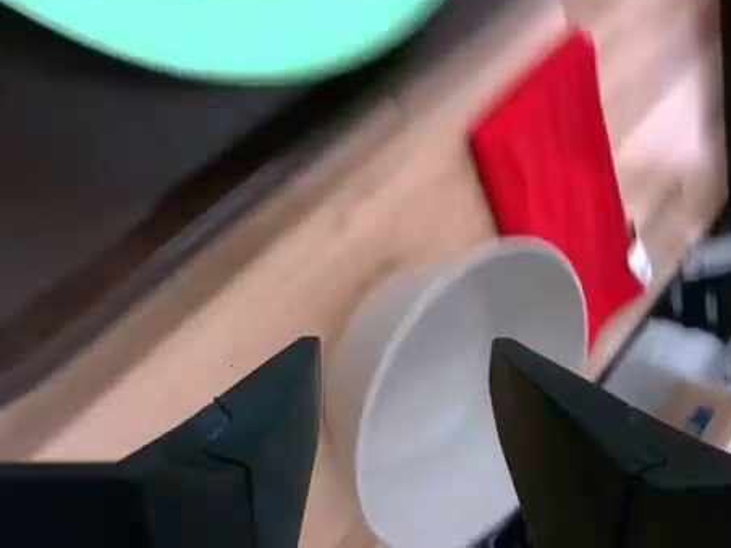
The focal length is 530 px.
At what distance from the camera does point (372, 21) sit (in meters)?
0.204

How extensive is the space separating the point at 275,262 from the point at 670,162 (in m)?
0.408

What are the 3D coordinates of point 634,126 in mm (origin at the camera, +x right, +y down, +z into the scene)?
(218, -119, 421)

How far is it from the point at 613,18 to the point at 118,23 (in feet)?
1.122

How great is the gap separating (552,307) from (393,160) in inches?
5.15

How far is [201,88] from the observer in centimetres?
20.5

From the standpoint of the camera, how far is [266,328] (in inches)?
9.97

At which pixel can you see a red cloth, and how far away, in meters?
(557, 165), 0.348 meters

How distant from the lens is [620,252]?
0.422 metres

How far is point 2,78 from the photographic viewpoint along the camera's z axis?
166 mm

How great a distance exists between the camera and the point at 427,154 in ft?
0.950

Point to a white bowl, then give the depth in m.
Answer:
(468,385), 0.348 m

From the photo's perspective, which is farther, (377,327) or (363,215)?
(363,215)

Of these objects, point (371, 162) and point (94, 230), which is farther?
point (371, 162)

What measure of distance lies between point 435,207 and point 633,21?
22.9cm

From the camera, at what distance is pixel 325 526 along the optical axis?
12.32 inches

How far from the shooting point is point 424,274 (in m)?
0.272

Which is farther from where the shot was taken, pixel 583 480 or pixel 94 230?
pixel 94 230

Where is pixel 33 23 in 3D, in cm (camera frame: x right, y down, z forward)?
(-10.7, -8.1, 16.7)
